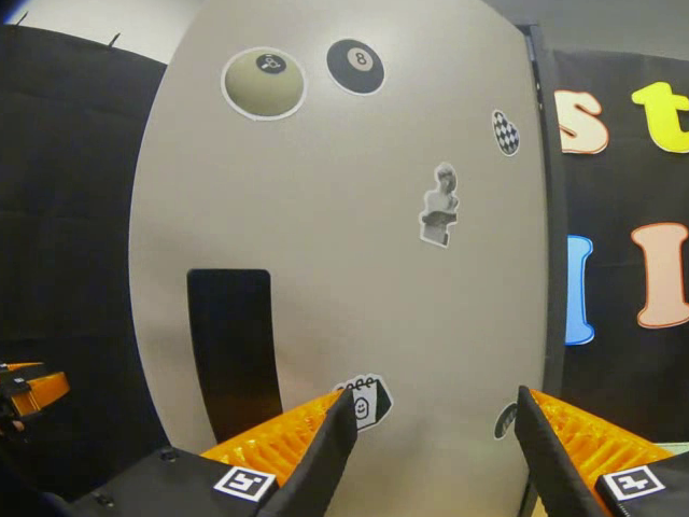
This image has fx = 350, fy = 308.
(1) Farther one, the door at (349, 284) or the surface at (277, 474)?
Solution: The door at (349, 284).
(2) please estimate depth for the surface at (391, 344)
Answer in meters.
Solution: 0.190 m.
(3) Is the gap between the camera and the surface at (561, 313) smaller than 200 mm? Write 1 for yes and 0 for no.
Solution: 0
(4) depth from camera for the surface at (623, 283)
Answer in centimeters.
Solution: 59.6 cm.
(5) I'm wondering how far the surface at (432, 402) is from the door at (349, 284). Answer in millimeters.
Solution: 114 mm.
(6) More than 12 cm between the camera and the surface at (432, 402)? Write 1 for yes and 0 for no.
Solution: 1
